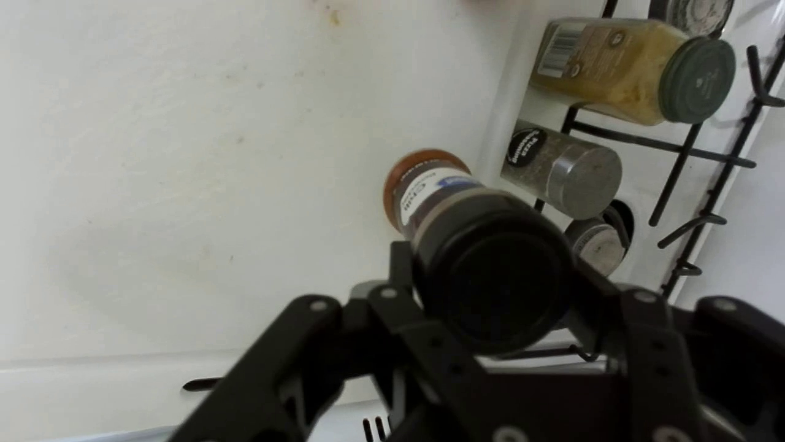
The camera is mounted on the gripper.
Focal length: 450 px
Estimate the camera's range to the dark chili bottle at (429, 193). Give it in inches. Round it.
The depth is 7 inches.
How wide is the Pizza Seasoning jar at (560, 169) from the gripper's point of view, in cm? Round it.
I'd estimate 4 centimeters.
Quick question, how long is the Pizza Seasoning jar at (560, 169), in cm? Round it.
Estimated 7 centimeters.
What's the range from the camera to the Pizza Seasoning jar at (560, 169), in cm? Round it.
I'd estimate 26 centimeters.
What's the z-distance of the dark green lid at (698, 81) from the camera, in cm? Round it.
Around 23 centimeters.
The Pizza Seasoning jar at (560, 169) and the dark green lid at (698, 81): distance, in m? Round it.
Looks like 0.08 meters.
